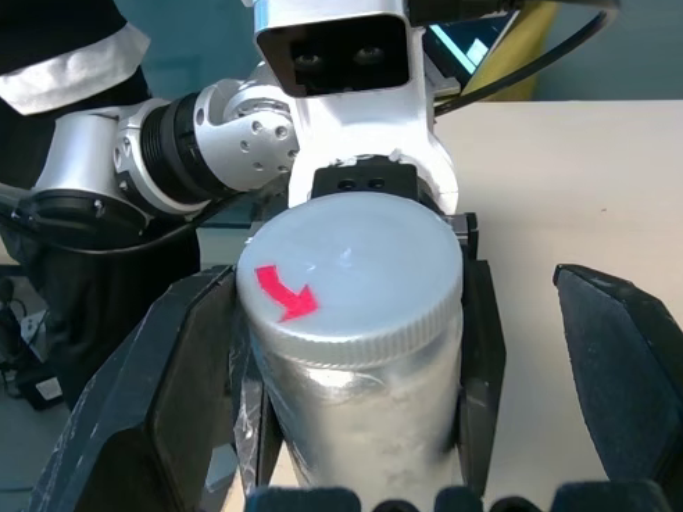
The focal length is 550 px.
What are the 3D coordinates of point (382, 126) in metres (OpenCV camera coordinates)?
(0.016, -0.052, 0.219)

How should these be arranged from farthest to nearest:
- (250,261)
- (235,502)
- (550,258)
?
(550,258) > (235,502) > (250,261)

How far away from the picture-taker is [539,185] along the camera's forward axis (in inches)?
20.16

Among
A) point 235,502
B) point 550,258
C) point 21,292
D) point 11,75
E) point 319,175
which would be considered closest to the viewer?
point 319,175

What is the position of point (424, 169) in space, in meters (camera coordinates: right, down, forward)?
(0.033, -0.034, 0.217)

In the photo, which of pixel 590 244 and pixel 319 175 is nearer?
pixel 319 175

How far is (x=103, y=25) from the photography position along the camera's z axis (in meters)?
0.726

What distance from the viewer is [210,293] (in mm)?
111

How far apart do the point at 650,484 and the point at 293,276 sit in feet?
0.275

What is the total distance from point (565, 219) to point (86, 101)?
0.614 meters

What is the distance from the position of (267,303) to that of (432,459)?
6.7 centimetres

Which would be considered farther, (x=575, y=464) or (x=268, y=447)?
(x=575, y=464)

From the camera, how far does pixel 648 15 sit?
1051 mm

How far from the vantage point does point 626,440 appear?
9.1cm

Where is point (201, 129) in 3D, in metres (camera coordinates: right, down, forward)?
(-0.070, -0.064, 0.277)

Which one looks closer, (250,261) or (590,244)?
(250,261)

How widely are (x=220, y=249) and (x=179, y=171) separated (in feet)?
4.029

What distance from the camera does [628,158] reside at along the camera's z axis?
1.741 feet

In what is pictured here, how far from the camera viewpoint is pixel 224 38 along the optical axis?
1383 mm

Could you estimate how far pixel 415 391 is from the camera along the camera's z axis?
5.01 inches

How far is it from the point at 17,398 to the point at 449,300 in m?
1.625

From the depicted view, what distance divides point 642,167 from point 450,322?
0.481 metres

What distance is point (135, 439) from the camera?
78 millimetres
